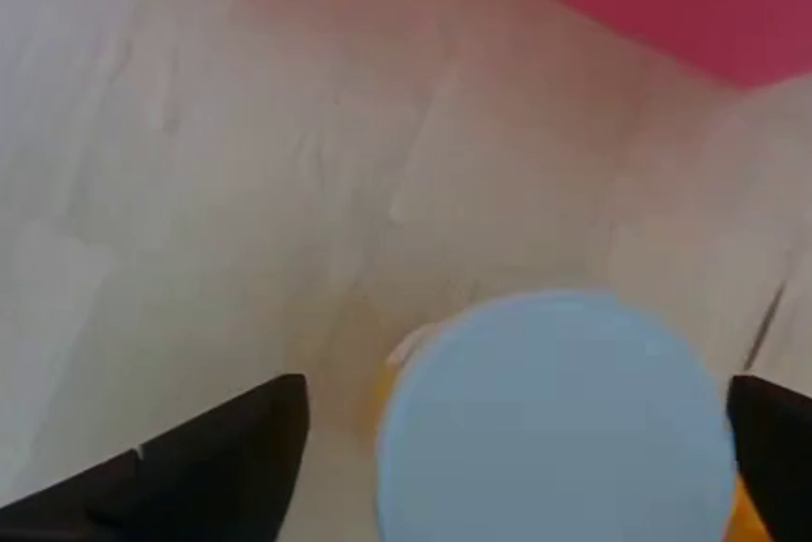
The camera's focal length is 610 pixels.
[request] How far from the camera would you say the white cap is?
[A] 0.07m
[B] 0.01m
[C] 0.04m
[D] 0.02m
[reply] A
